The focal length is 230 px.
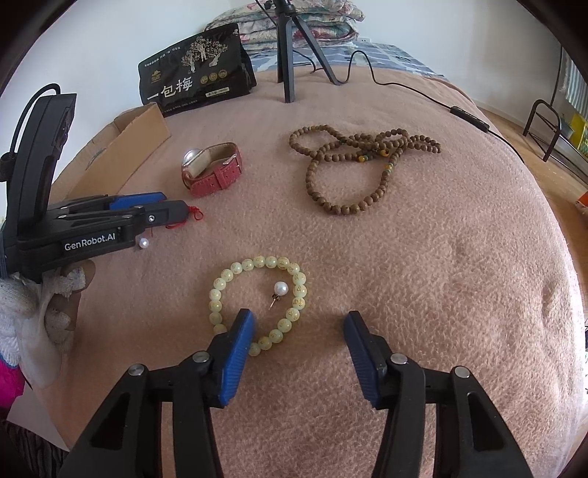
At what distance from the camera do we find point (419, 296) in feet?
0.382

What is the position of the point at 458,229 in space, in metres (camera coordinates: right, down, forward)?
(0.119, -0.019, 0.134)

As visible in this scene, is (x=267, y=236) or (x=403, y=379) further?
(x=267, y=236)

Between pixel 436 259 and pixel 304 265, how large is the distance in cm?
8.7

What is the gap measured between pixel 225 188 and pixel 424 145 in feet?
0.623

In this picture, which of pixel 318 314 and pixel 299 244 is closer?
pixel 318 314

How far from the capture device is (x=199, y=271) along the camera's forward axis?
14.3cm

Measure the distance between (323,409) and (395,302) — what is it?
0.070m

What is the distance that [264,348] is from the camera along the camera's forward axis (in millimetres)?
113

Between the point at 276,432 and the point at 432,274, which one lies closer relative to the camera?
the point at 276,432

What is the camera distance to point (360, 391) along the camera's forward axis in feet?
0.316

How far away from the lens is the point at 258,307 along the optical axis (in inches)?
4.99

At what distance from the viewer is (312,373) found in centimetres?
10.5

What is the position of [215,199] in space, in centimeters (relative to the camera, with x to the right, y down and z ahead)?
(-6.7, -4.6, 17.6)

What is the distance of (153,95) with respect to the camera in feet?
0.990

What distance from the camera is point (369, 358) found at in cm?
7.5

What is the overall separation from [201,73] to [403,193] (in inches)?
15.85
